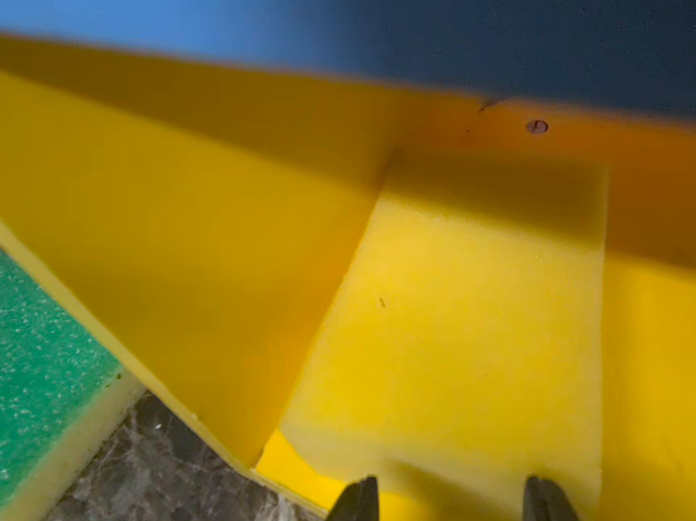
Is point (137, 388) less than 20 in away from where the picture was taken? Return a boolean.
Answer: true
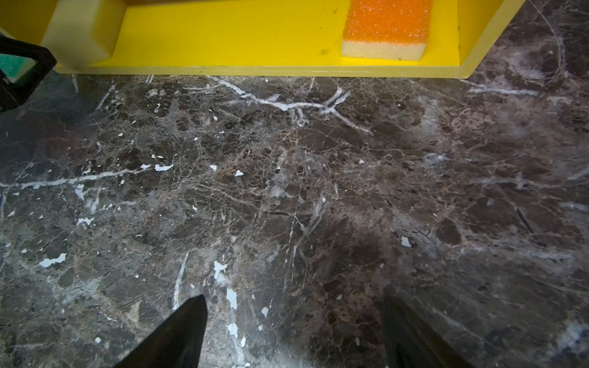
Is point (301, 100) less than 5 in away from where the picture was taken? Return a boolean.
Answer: false
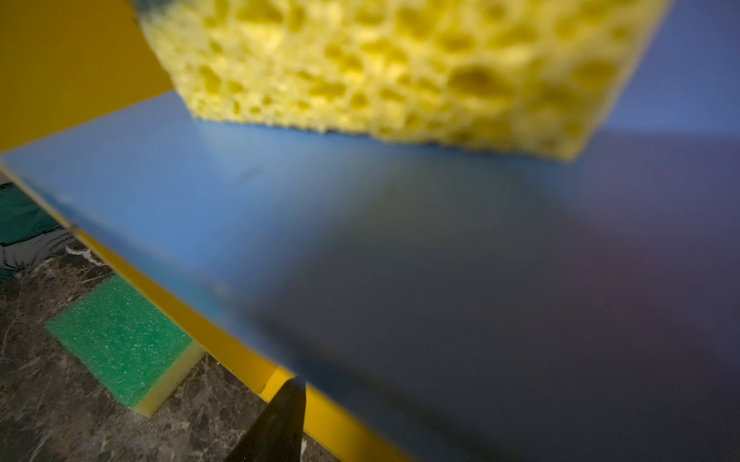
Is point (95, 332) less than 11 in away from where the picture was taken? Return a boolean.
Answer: true
